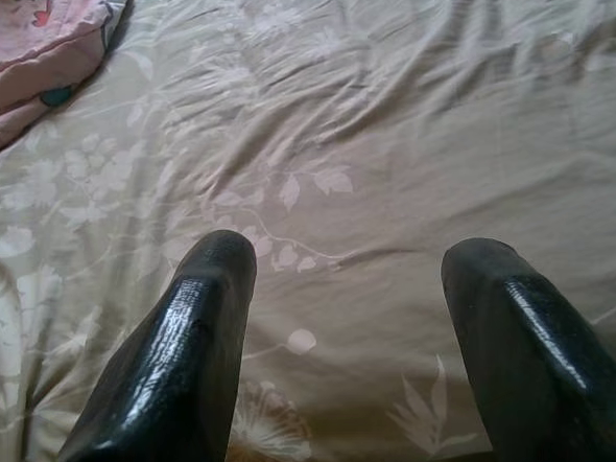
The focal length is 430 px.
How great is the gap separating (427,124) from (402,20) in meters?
0.169

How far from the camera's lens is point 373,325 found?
0.298 metres

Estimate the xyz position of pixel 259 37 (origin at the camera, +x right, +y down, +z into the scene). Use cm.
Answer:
(-6.5, -25.6, 55.2)

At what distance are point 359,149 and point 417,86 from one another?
90mm

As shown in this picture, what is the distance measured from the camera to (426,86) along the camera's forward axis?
1.316 feet

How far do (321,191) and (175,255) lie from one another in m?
0.149

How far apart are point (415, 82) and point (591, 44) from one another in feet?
0.505

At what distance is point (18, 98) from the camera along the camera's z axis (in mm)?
611

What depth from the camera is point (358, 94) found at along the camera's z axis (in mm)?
427

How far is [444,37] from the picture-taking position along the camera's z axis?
0.429 meters

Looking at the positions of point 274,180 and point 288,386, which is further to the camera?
point 274,180

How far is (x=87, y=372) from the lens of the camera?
1.183 feet

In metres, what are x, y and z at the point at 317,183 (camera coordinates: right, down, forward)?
(0.009, -0.043, 0.384)

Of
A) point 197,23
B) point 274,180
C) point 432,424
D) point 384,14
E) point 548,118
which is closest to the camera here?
point 432,424

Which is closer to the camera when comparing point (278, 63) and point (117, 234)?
point (117, 234)

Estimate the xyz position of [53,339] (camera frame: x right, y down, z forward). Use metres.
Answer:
(-0.235, 0.100, 0.389)

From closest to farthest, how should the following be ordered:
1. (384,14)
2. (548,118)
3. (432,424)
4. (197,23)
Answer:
(432,424) → (548,118) → (384,14) → (197,23)

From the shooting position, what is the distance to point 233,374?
0.082 metres

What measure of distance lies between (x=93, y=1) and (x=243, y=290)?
81.6 cm

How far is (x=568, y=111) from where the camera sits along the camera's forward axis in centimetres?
33.6

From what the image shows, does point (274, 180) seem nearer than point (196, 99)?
Yes

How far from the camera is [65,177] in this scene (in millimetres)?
522

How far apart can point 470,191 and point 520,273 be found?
27.2cm
